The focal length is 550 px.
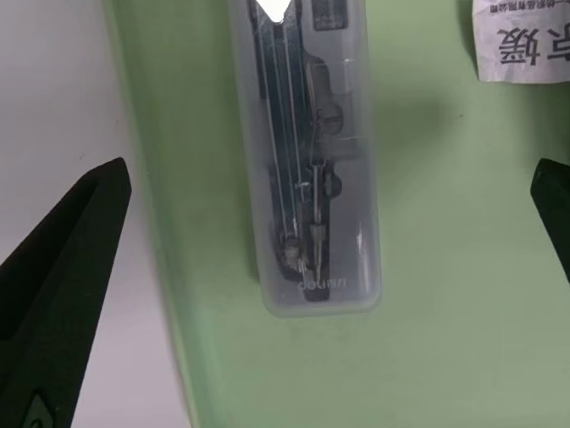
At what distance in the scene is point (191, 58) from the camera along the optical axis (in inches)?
6.21

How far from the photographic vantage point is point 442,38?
152 mm

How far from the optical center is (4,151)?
173 mm

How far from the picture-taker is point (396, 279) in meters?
0.175

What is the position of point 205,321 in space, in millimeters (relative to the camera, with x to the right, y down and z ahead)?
(-27, 36, 185)

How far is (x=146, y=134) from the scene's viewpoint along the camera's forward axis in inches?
6.58

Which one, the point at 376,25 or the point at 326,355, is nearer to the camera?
the point at 376,25

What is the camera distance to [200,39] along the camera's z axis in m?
0.156

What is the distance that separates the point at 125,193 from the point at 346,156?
0.065 m

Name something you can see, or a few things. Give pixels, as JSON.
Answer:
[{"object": "slim clear case", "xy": [310, 136]}]

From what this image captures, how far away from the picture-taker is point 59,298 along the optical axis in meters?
0.085

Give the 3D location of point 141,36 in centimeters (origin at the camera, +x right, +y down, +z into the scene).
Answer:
(-4.2, -5.2, 15.8)

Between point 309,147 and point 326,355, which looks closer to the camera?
point 309,147

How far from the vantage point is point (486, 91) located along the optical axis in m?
0.156

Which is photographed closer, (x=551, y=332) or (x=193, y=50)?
(x=193, y=50)

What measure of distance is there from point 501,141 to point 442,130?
0.018 metres

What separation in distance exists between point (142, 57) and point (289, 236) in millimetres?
68

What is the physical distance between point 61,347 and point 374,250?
10.1 cm
